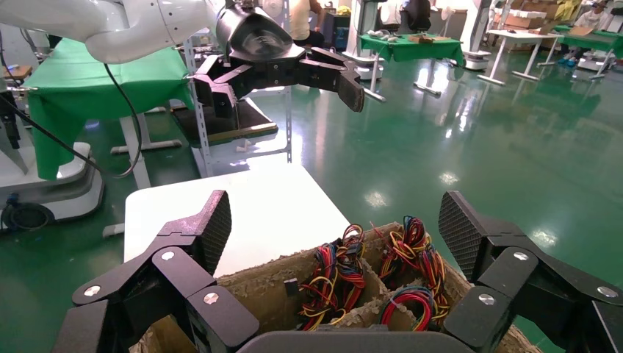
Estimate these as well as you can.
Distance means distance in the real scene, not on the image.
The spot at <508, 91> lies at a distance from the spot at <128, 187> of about 14.2 feet.
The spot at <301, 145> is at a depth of 9.1 feet.
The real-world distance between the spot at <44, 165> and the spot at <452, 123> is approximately 10.4 feet.
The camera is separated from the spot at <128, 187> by 6.6 feet.
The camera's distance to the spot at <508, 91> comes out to 13.2 feet.
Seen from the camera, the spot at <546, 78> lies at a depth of 15.2 feet.
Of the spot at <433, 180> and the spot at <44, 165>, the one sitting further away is the spot at <433, 180>.
